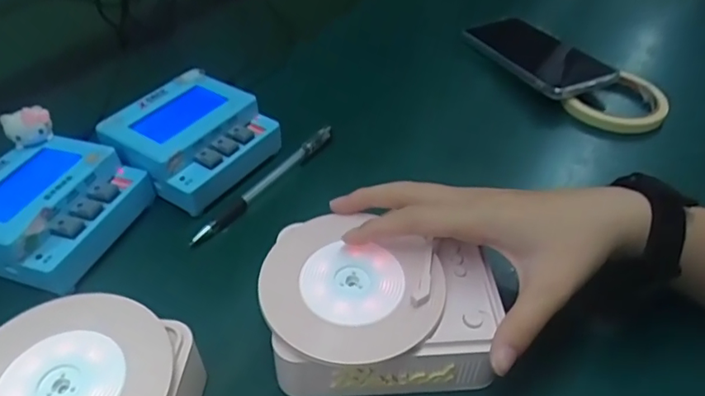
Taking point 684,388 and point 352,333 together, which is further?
point 684,388

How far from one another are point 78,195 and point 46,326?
11.8cm

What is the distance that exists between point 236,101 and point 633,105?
1.212 ft

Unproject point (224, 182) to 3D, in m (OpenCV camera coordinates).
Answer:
(-0.097, -0.012, 0.409)

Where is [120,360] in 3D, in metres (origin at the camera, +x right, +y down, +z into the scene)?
(-0.114, 0.080, 0.264)

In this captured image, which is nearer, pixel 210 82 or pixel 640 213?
pixel 640 213

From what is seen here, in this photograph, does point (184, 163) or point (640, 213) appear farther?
point (184, 163)

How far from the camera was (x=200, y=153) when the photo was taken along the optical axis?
398 mm

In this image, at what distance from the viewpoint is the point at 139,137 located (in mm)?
396

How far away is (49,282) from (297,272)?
162mm

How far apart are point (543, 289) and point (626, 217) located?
65mm

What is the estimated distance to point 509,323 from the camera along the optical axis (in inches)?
10.89

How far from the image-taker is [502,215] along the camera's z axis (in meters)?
0.29

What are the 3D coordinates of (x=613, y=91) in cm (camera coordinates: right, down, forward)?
(25.1, -10.2, 51.8)

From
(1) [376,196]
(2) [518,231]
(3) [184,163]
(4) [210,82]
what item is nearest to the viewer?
(2) [518,231]

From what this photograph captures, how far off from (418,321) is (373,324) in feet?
0.08

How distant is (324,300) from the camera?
290mm

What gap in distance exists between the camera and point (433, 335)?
0.28m

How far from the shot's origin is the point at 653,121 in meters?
0.48

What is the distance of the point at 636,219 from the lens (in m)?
0.29

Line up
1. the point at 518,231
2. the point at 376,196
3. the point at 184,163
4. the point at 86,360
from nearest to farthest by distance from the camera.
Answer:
the point at 86,360 → the point at 518,231 → the point at 376,196 → the point at 184,163

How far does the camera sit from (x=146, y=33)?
24.73 inches

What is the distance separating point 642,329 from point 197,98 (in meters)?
0.36
